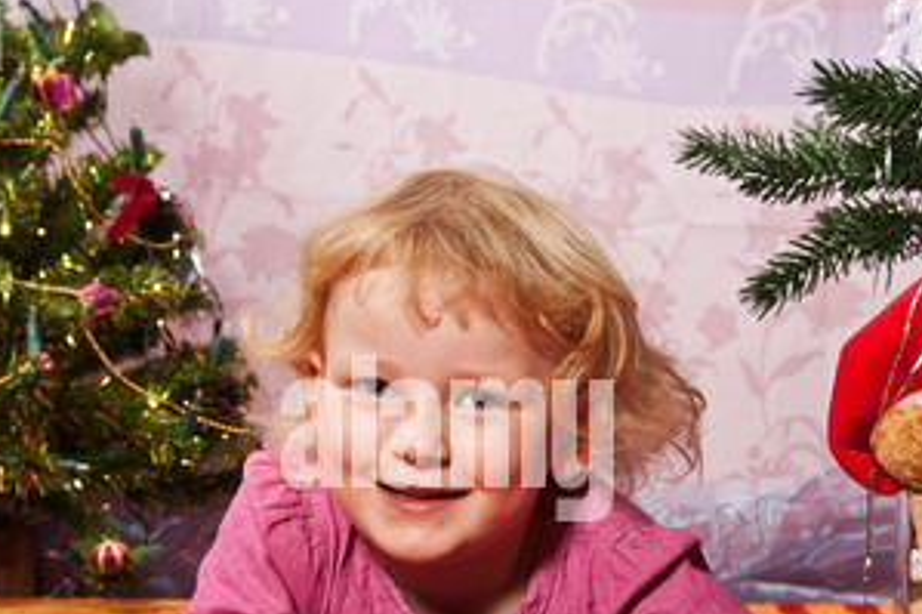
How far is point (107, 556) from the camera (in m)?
1.627
